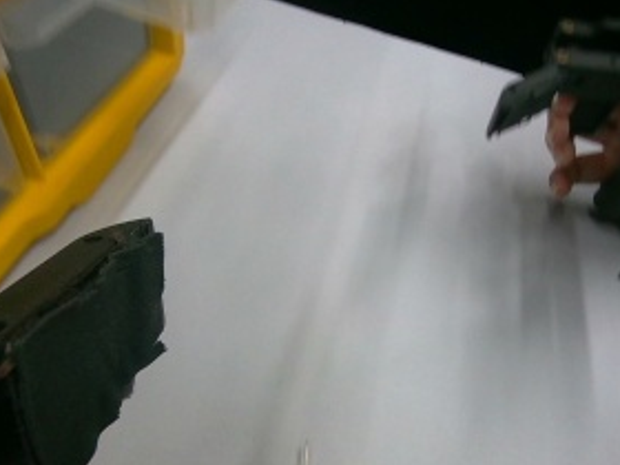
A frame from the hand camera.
The vector from the surface at (x=543, y=463) to the surface at (x=7, y=58) has a length of twenty-seven centimetres.
The vector from the surface at (x=275, y=260) to the surface at (x=211, y=300) has a length of four centimetres.
The vector from the surface at (x=563, y=100) to the surface at (x=450, y=359) has a length of fourteen centimetres.
The distance from the camera to the surface at (x=211, y=300) comes out to twenty-four centimetres.
The range from the camera to the surface at (x=450, y=359) is twenty-four centimetres.
When the surface at (x=7, y=58) and the surface at (x=543, y=463) are compared by distance to the camera, the closer is the surface at (x=7, y=58).
As far as I can tell, the surface at (x=563, y=100) is twenty-three centimetres from the camera.
